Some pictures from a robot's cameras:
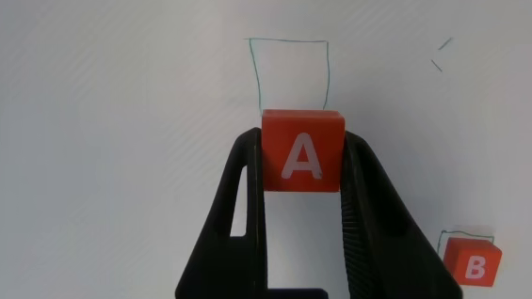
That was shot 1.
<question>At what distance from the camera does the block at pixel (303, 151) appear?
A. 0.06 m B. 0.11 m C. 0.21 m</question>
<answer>B.</answer>
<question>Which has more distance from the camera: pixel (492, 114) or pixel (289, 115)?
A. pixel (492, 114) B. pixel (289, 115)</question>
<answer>A.</answer>
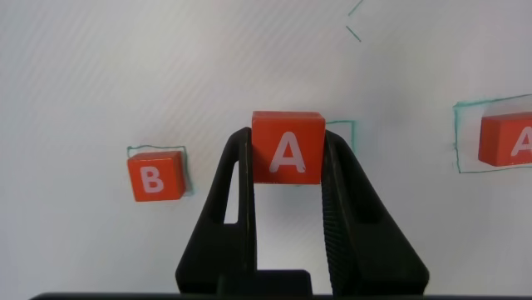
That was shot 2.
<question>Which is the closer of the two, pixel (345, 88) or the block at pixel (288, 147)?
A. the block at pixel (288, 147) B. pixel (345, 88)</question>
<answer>A.</answer>
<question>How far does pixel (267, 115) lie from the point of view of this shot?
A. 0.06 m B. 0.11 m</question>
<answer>B.</answer>
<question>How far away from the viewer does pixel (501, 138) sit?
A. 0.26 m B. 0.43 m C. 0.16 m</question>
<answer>C.</answer>
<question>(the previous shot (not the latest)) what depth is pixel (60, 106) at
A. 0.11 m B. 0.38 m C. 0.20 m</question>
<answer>C.</answer>
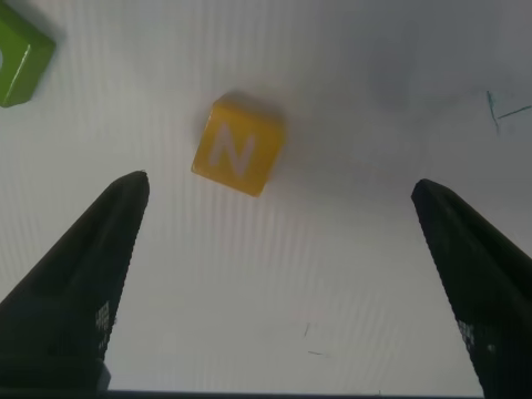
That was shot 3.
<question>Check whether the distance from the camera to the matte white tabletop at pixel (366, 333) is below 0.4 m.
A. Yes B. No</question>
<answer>A.</answer>
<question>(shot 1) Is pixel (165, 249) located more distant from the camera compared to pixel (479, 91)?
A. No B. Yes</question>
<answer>B.</answer>
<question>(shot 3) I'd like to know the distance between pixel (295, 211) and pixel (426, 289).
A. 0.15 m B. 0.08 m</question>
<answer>B.</answer>
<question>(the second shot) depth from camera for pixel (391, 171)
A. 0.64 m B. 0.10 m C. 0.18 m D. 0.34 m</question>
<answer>C.</answer>
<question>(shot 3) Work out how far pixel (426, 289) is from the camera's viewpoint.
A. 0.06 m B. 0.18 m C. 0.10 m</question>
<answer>B.</answer>
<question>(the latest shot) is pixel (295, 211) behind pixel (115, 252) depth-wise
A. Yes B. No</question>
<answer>A.</answer>
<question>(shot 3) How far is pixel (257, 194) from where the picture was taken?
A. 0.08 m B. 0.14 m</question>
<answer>B.</answer>
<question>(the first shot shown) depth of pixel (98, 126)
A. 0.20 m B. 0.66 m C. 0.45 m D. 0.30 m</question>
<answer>A.</answer>
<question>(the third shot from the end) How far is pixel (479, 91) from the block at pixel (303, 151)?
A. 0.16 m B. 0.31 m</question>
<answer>A.</answer>
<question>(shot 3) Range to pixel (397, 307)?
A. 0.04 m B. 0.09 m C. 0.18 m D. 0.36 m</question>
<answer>C.</answer>
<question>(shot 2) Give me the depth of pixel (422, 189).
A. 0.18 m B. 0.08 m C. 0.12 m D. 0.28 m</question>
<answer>A.</answer>
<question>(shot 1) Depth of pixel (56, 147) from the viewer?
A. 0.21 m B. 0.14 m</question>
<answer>A.</answer>
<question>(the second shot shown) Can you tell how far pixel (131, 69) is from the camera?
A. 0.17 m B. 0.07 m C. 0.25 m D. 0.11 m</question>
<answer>A.</answer>
